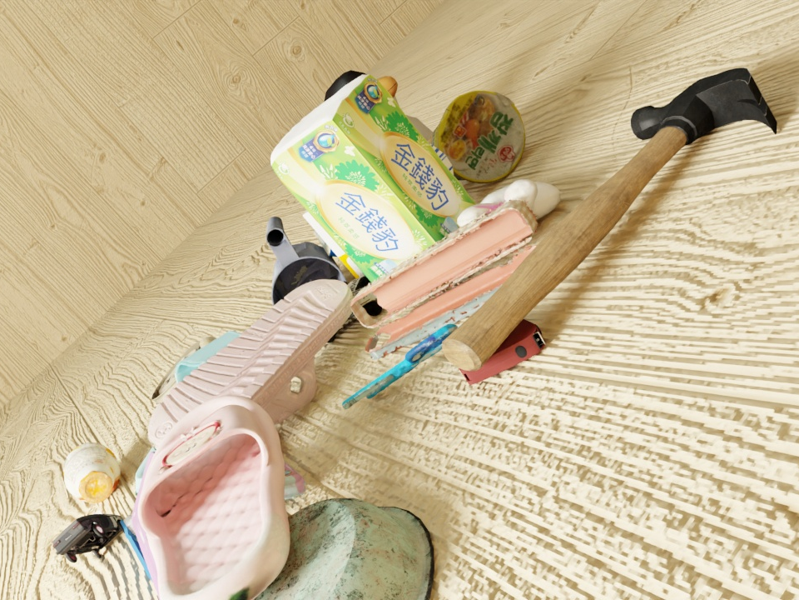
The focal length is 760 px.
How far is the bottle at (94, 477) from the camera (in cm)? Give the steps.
Edges: (91, 443), (91, 503)
Physical size across the line of sight ≈ 7.1 cm
Apparent size = 503 - 443 = 60 px
Depth = focal length * physical size / apparent size = 760 * 7.1 / 60 = 89.9 cm
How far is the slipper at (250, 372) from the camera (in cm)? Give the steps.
Edges: (153, 445), (349, 286)
Physical size across the line of sight ≈ 23.1 cm
Apparent size = sqrt((349 - 153)^2 + (445 - 286)^2) = 252 px
Depth = focal length * physical size / apparent size = 760 * 23.1 / 252 = 69.7 cm
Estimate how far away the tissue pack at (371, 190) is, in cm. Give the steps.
Edges: (315, 108), (425, 249)
Physical size across the line of sight ≈ 16.8 cm
Apparent size = sqrt((425 - 315)^2 + (249 - 108)^2) = 179 px
Depth = focal length * physical size / apparent size = 760 * 16.8 / 179 = 71.3 cm
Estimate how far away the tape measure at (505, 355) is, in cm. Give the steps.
Edges: (468, 384), (537, 326)
Physical size across the line of sight ≈ 6.1 cm
Apparent size = sqrt((537 - 468)^2 + (384 - 326)^2) = 90 px
Depth = focal length * physical size / apparent size = 760 * 6.1 / 90 = 51.5 cm
